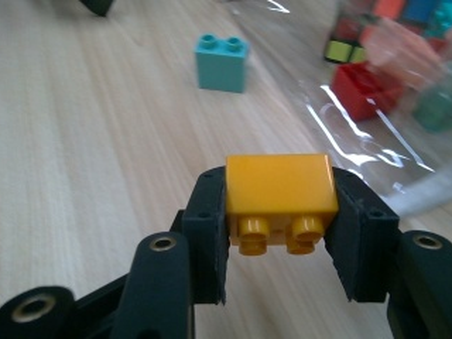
Measured across, the teal brick at pixel <222, 54> comes to 30mm.
